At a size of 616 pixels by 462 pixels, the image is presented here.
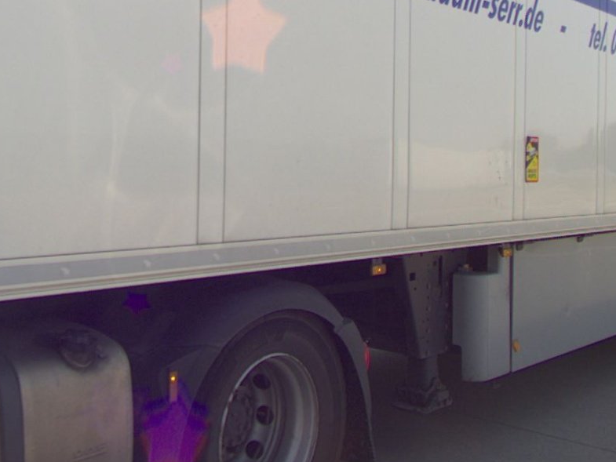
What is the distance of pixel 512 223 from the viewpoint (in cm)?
454

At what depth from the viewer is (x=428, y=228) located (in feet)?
12.2

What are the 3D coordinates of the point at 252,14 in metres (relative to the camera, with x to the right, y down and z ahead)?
(-0.21, -0.77, 2.83)

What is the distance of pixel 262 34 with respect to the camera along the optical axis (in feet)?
9.48

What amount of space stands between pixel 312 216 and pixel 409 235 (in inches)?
22.7

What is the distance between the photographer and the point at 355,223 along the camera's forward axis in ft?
11.0

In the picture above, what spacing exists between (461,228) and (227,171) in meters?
1.68

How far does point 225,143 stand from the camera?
2.77 m

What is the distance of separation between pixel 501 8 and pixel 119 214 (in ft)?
8.90

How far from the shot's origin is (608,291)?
5.86 m

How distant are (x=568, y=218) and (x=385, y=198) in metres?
2.03

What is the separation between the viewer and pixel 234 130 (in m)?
2.80

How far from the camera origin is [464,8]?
4003mm

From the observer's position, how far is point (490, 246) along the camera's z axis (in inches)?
195

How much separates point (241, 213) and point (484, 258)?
8.81 feet

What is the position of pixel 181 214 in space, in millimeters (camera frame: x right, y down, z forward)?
(-430, -54, 2599)

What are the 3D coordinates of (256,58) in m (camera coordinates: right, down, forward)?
(-0.19, -0.62, 2.87)
